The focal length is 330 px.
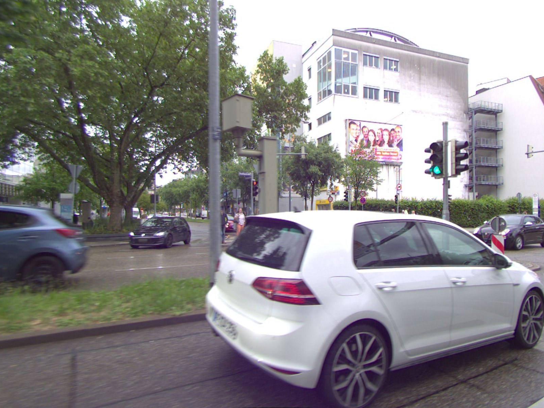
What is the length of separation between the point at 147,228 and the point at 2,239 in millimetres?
9306

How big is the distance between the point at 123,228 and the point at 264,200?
61.4 feet

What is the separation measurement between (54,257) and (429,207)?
1294 inches

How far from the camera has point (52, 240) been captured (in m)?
5.90

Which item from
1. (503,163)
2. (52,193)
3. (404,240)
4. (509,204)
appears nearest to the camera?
(404,240)

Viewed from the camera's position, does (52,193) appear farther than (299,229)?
Yes

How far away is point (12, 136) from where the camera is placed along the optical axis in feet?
90.1

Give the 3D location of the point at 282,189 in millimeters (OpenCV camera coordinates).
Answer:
(1659, -2152, 53365)

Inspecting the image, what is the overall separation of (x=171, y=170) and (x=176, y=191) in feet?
90.1

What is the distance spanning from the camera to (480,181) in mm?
53243

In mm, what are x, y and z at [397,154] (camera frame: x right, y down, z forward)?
(18488, -6964, 48923)

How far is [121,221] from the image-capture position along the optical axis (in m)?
23.4

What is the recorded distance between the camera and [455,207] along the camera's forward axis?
32.0m

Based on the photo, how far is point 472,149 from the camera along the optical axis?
60286mm

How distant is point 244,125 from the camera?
5.69m

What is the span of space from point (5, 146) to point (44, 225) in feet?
87.5

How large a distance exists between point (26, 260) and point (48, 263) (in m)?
0.32

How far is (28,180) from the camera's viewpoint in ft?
134

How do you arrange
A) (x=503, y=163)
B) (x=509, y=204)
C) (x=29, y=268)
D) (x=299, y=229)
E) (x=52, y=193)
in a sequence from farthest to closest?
(x=503, y=163)
(x=52, y=193)
(x=509, y=204)
(x=29, y=268)
(x=299, y=229)

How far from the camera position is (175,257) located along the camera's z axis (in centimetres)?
1104

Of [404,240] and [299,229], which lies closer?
[299,229]

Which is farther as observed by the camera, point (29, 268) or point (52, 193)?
point (52, 193)

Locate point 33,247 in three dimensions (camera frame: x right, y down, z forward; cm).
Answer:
(-404, 70, 573)
